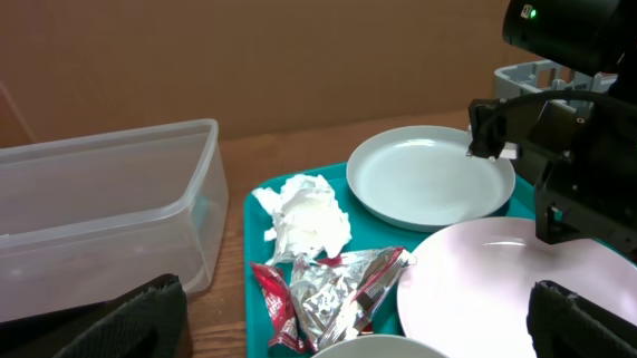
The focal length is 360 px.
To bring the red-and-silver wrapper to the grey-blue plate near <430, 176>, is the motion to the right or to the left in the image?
right

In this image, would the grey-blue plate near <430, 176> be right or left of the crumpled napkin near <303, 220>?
right

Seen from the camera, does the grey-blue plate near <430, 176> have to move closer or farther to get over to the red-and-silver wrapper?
closer

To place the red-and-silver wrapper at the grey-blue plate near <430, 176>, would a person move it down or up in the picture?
up

